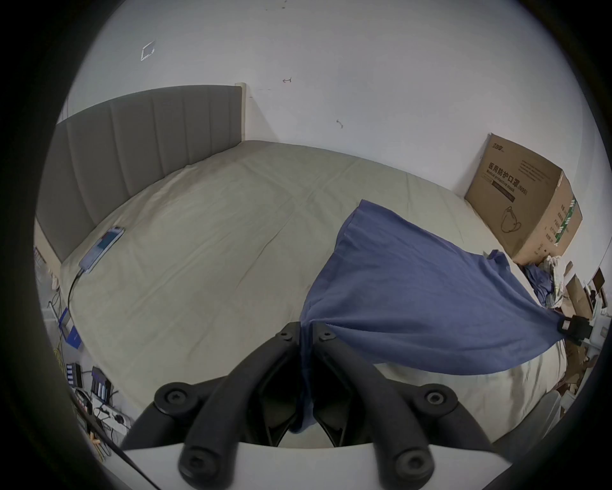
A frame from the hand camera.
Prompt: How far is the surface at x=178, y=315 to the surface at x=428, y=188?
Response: Around 41.9in.

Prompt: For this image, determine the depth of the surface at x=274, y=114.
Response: The surface at x=274, y=114 sits about 34.6in away.

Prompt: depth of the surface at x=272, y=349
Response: Somewhere near 3.0in.

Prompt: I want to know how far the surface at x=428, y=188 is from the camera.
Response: 30.2in, roughly.

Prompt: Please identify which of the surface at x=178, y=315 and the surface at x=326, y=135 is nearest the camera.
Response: the surface at x=178, y=315

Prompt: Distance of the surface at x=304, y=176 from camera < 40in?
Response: Yes.

